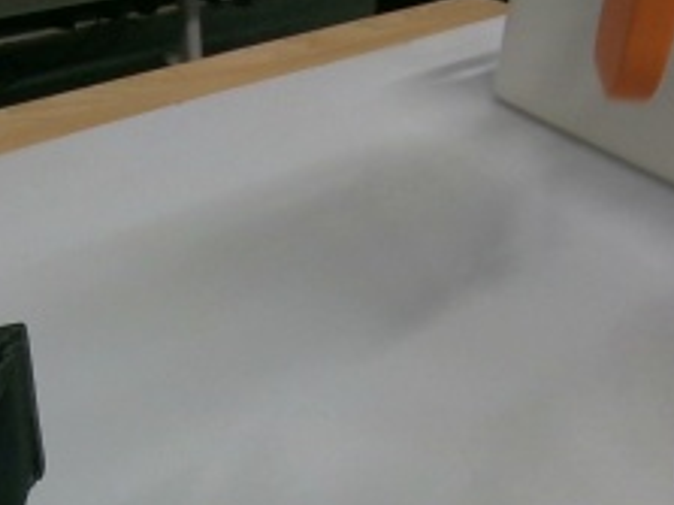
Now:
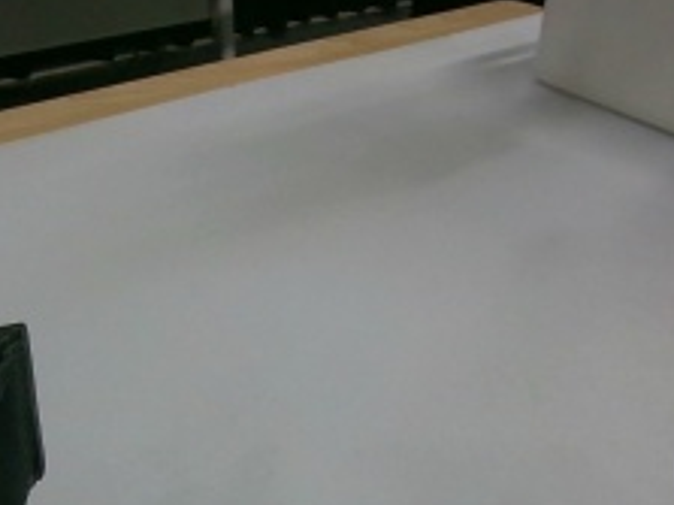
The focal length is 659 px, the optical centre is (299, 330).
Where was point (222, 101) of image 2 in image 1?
[172, 120]
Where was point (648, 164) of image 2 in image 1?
[606, 199]
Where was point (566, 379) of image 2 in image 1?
[513, 457]
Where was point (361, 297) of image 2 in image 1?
[308, 362]
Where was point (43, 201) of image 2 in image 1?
out of view
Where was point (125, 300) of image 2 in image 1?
[61, 368]
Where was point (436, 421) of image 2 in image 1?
out of view
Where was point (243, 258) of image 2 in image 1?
[187, 315]
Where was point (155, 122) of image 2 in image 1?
[100, 146]
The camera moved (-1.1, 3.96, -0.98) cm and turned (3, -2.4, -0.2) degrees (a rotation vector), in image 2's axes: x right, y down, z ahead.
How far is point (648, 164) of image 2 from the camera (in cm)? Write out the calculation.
Match in image 1: (606, 199)
Lens distortion: small
Without the rotation = (606, 199) rotated by (-3, 2.4, 0.2) degrees = (638, 233)
Shift in y = 233 − 164 = 69 px
Pixels from centre = 233 − 330 = -97 px
Depth = (focal length × move down − pixels from centre × move ahead) / shift = (659 × 3.96 − (-97) × (-0.98)) / 69 = (2609.64 − 95.06) / 69 = 2514.58 / 69 = 36.4 cm
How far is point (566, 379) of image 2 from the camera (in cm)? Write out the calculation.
Match in image 1: (513, 457)
Lens distortion: small
Without the rotation = (513, 457) rotated by (-3, 2.4, 0.2) degrees = (546, 496)
Shift in y = 496 − 379 = 117 px
Pixels from centre = 496 − 330 = 166 px
Depth = (focal length × move down − pixels from centre × move ahead) / shift = (659 × 3.96 − 166 × (-0.98)) / 117 = (2609.64 − (-162.68)) / 117 = 2772.32 / 117 = 23.7 cm
